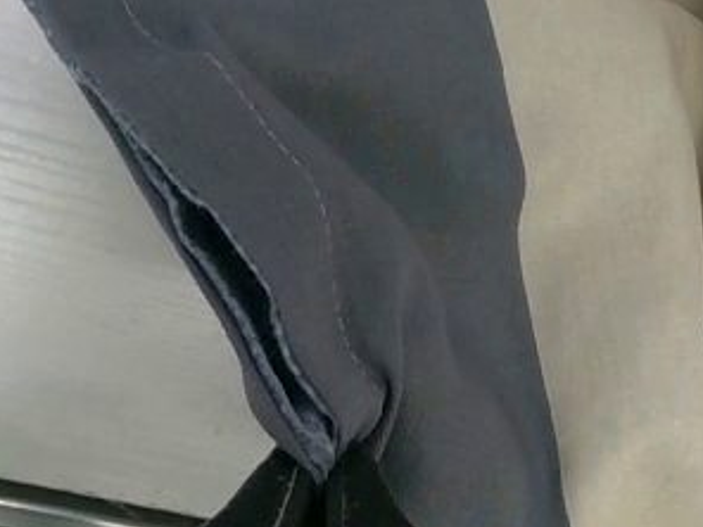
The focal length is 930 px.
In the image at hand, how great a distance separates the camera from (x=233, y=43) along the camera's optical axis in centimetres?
21.1

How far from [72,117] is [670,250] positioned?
149 mm

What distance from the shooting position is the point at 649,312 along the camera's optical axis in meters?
0.23

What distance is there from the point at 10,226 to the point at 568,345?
0.14 m

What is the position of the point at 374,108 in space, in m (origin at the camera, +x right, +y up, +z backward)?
(0.005, 0.035, -0.219)

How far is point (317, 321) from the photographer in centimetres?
14.7

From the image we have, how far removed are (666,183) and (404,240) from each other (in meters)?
0.07

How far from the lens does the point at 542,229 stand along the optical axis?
231mm

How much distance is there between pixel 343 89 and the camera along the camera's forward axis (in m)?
0.22

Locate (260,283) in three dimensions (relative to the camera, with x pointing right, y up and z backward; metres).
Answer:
(-0.014, -0.003, -0.143)

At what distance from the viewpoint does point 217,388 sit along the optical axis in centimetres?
24.6

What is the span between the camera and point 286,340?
0.459 feet

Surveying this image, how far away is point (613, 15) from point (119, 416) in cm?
16.0

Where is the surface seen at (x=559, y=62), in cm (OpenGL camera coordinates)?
(5.0, 4.8, -22.8)

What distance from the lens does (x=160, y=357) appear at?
0.789ft

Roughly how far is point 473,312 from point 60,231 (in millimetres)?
102

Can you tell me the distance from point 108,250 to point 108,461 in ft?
0.19

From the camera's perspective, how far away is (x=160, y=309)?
0.776ft
